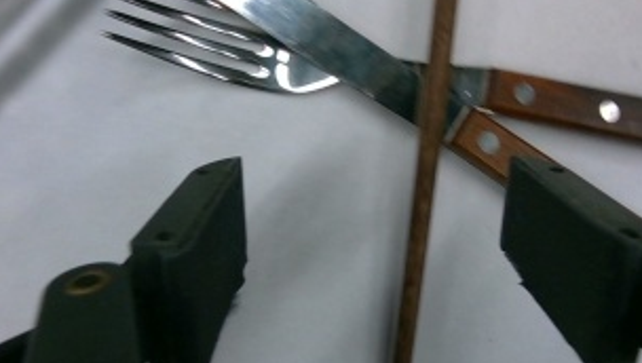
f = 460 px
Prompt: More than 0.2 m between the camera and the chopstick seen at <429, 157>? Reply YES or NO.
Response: NO

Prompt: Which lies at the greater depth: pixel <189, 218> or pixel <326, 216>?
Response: Pixel <326, 216>

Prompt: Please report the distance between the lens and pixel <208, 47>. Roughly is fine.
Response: 0.13 m

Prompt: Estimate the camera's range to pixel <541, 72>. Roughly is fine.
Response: 0.14 m

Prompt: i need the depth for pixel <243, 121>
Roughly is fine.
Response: 0.14 m

